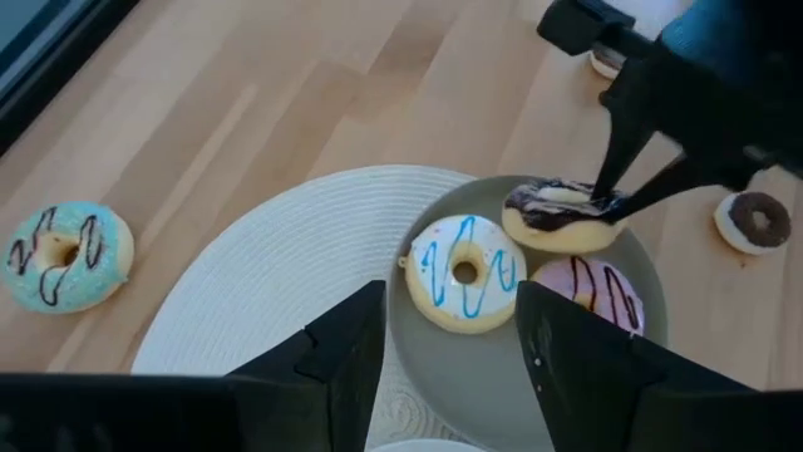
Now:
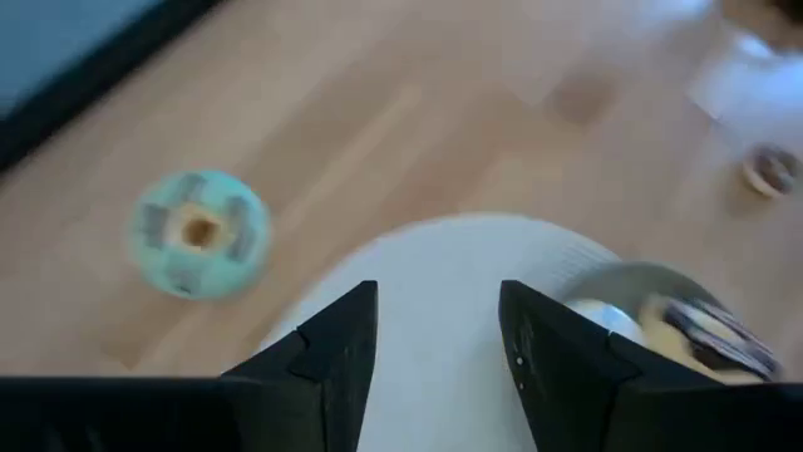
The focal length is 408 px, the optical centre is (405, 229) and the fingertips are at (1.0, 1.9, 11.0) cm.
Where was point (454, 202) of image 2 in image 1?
[304, 171]
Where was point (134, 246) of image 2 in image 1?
[6, 277]
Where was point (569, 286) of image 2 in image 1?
[426, 216]
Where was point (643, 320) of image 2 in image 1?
[502, 220]
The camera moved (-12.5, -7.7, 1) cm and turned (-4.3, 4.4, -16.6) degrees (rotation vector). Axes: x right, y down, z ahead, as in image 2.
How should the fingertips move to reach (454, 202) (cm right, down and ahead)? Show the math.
Match in image 1: (304, 171)
Lens distortion: small
With the camera's turn undone = (304, 171) rotated by (4.3, -4.4, 16.6) degrees = (295, 106)
Parallax in x = 295 − 454 = -159 px
Pixels from centre = 295 − 405 = -110 px
Depth = (focal length × move right − pixels from centre × move ahead) ÷ parallax = (408 × (-12.5) − (-110) × 1) ÷ (-159) = (-5100 − (-110)) ÷ (-159) = -4990 ÷ (-159) = 31.4 cm
Right of the camera = (x − centre x) × depth ÷ focal length = (454 − 405) × 31.4 ÷ 408 = 3.8 cm
Down from the camera = (y − centre y) × depth ÷ focal length = (202 − 229) × 31.4 ÷ 408 = -2.1 cm
From the fingertips = (right, down, depth) − fingertips = (3.8, -2.1, 31.4) − (1.0, 1.9, 11.0) = (2.8, -4.0, 20.4) cm
Between the fingers? no
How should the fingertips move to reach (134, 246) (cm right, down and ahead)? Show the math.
Match in image 1: (6, 277)
Lens distortion: small
With the camera's turn undone = (6, 277) rotated by (4.3, -4.4, 16.6) degrees = (-55, 118)
Parallax in x = -55 − 134 = -189 px
Pixels from centre = -55 − 405 = -460 px
Depth = (focal length × move right − pixels from centre × move ahead) ÷ parallax = (408 × (-12.5) − (-460) × 1) ÷ (-189) = (-5100 − (-460)) ÷ (-189) = -4640 ÷ (-189) = 24.6 cm
Right of the camera ≈ -16.5 cm
Down from the camera ≈ 1.1 cm
From the fingertips = (right, down, depth) − fingertips = (-16.5, 1.1, 24.6) − (1.0, 1.9, 11.0) = (-17.5, -0.8, 13.6) cm
Between the fingers? no
